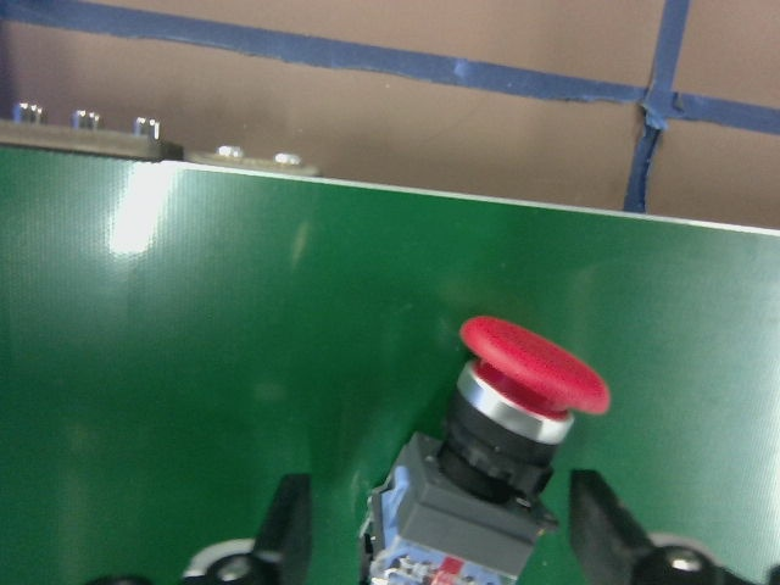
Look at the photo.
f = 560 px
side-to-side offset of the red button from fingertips Right by 2.5 centimetres
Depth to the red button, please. 15.3 centimetres
